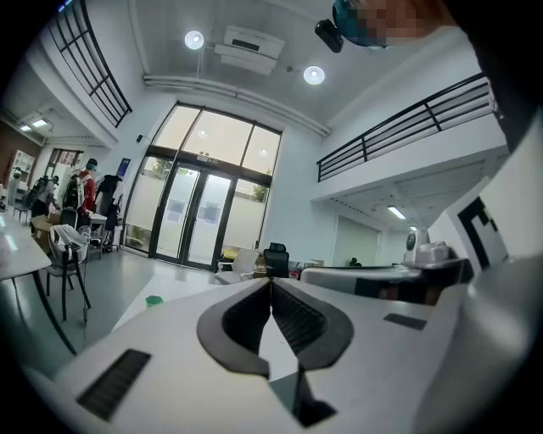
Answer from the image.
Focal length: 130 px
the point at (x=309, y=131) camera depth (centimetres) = 368
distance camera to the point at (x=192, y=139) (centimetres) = 285
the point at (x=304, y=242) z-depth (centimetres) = 340
